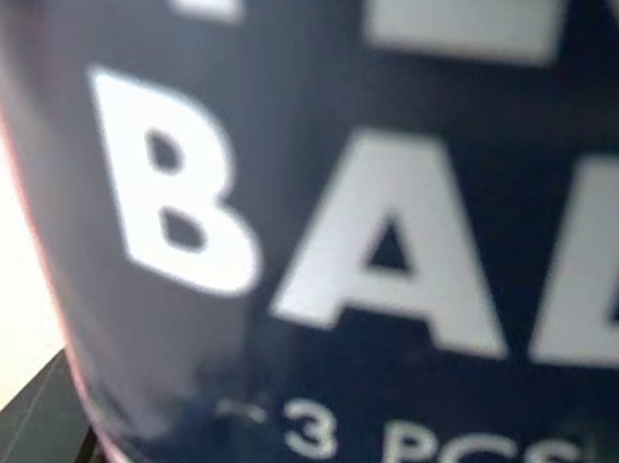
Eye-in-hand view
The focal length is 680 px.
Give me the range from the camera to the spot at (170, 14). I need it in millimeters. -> 41 mm
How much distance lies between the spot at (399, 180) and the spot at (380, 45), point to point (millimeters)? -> 8 mm
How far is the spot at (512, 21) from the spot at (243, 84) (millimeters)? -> 16 mm
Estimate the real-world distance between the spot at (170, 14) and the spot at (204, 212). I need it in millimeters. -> 13 mm
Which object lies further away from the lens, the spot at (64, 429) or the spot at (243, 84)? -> The spot at (64, 429)
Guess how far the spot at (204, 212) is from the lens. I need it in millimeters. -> 47 mm
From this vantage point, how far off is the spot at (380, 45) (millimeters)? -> 38 mm
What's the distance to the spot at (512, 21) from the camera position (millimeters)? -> 36 mm
